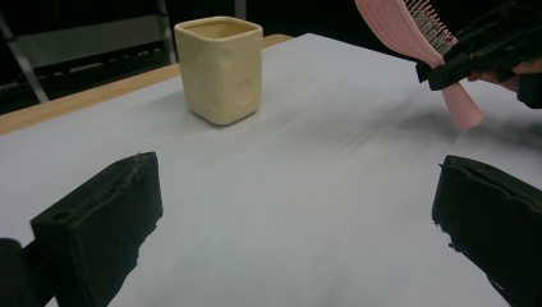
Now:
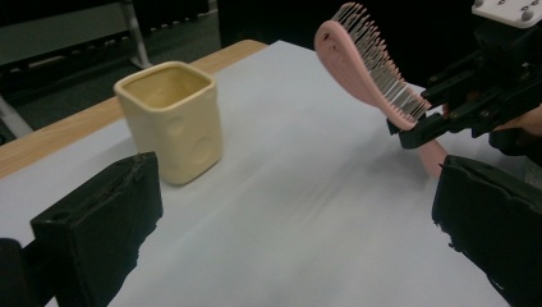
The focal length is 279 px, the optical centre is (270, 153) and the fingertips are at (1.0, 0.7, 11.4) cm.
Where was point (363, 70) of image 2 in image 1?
[402, 3]
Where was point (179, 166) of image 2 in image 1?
[224, 103]
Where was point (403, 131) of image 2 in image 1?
[433, 69]
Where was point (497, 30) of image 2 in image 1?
out of view
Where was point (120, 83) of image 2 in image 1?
[180, 25]
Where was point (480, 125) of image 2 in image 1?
[504, 61]
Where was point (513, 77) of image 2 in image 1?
[536, 16]
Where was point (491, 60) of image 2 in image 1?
[515, 7]
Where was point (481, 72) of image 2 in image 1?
[505, 20]
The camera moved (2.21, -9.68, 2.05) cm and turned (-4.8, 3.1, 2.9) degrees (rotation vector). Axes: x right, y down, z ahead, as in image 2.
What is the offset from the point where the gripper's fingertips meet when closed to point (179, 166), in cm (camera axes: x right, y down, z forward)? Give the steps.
In image 1: (224, 103)
Lens distortion: small
Without the rotation = (224, 103) rotated by (4.8, -3.1, -2.9) degrees = (204, 81)
Parallax in y = 81 - 166 = -85 px
Pixels from centre = 81 - 153 = -72 px
Depth = (focal length * move down - pixels from centre * move ahead) / parallax = (279 * (-9.68) - (-72) * 2.05) / (-85) = (-2700.72 - (-147.6)) / (-85) = -2553.12 / (-85) = 30.0 cm
Right of the camera = (x - centre x) * depth / focal length = (179 - 270) * 30.0 / 279 = -9.8 cm
Down from the camera = (y - centre y) * depth / focal length = (166 - 153) * 30.0 / 279 = 1.4 cm
From the fingertips = (right, down, depth) - fingertips = (-9.8, 1.4, 30.0) - (1.0, 0.7, 11.4) = (-10.8, 0.7, 18.6) cm
If I closed now, would that point be between the fingertips? no
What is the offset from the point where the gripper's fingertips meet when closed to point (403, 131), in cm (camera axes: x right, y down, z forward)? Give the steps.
In image 1: (433, 69)
Lens distortion: small
Without the rotation = (433, 69) rotated by (4.8, -3.1, -2.9) degrees = (413, 38)
Parallax in y = 38 - 131 = -93 px
Pixels from centre = 38 - 153 = -115 px
Depth = (focal length * move down - pixels from centre * move ahead) / parallax = (279 * (-9.68) - (-115) * 2.05) / (-93) = (-2700.72 - (-235.75)) / (-93) = -2464.97 / (-93) = 26.5 cm
Right of the camera = (x - centre x) * depth / focal length = (403 - 270) * 26.5 / 279 = 12.6 cm
Down from the camera = (y - centre y) * depth / focal length = (131 - 153) * 26.5 / 279 = -2.1 cm
From the fingertips = (right, down, depth) - fingertips = (12.6, -2.1, 26.5) - (1.0, 0.7, 11.4) = (11.6, -2.8, 15.1) cm
If I closed now, would that point be between the fingertips? no
